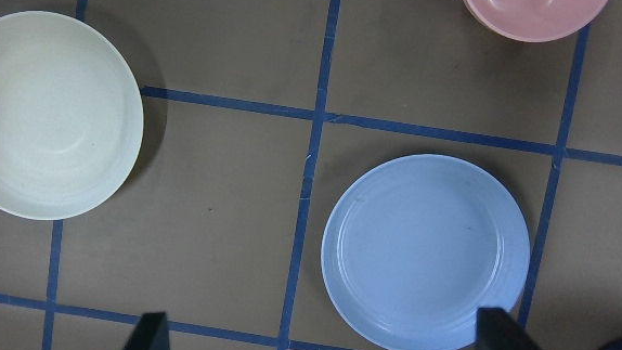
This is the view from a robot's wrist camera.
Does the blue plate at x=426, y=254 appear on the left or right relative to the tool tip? right
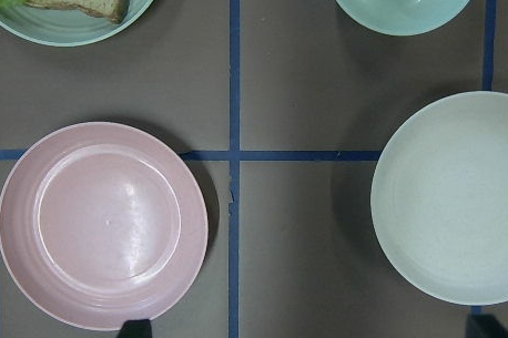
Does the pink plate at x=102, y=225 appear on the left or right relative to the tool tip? left
